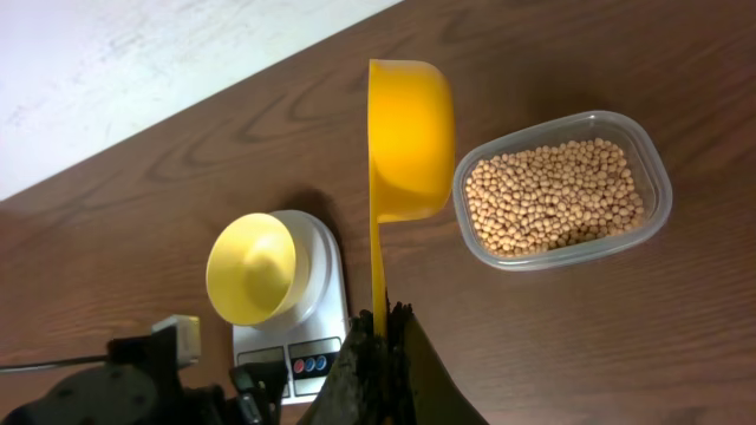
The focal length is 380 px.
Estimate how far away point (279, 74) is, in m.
0.591
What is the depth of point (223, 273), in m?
0.437
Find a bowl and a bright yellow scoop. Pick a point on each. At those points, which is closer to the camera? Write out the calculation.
Bowl: at (605, 124), depth ~ 31.8 cm
Bright yellow scoop: at (414, 149), depth ~ 10.7 cm
Compare the depths: 10.7 < 31.8
Closer to the camera: bright yellow scoop
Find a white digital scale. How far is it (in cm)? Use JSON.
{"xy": [300, 337], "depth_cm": 42.8}
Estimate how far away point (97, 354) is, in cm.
57.3
